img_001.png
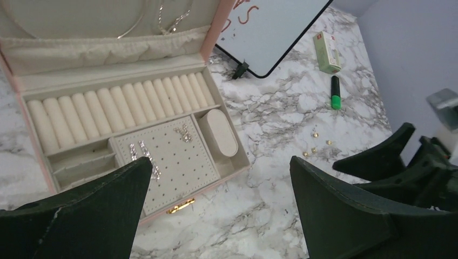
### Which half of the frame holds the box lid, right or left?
left

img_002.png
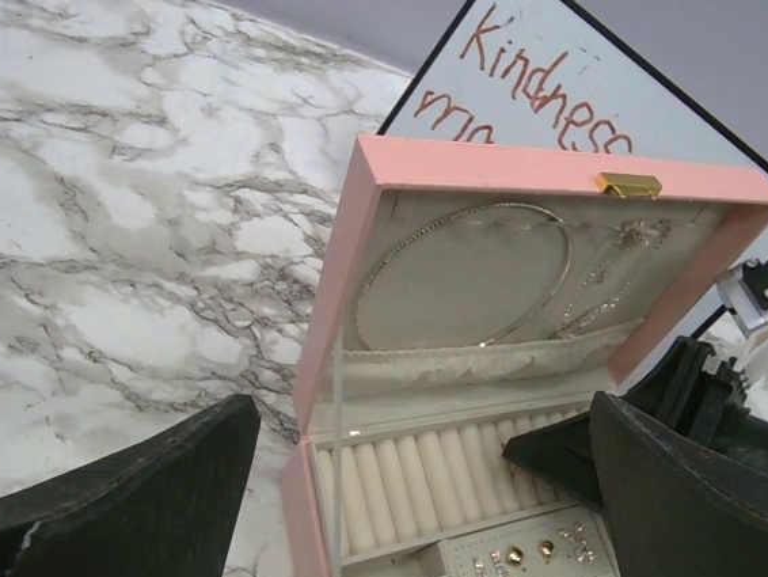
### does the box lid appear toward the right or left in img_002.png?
right

